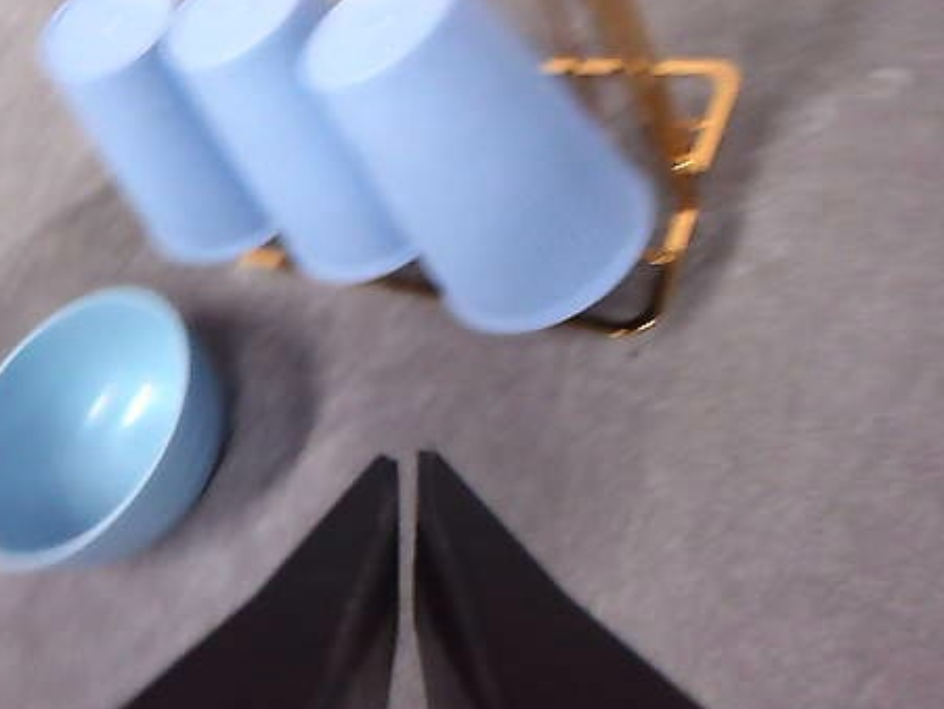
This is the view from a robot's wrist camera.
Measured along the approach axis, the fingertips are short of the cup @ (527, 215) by 169 millimetres.
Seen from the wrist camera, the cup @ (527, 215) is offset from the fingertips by 38 millimetres to the right.
